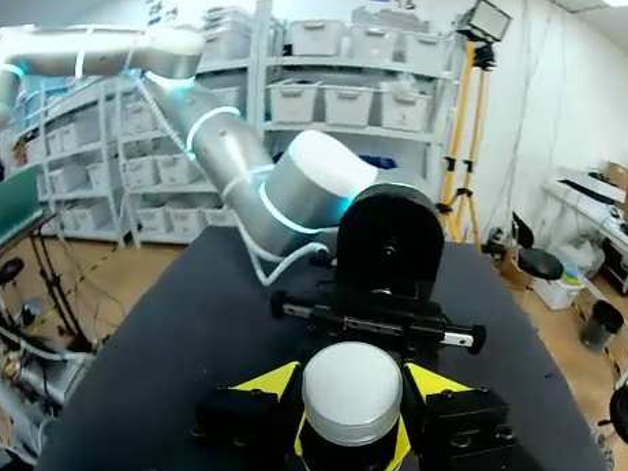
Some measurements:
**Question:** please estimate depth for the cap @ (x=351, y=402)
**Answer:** 0.087 meters.

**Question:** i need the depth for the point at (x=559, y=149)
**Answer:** 1.770 meters.

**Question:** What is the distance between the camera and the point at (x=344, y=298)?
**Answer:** 0.188 meters.

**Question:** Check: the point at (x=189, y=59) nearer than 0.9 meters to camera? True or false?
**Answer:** True.

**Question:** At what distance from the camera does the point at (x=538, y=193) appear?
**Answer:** 1.975 meters.

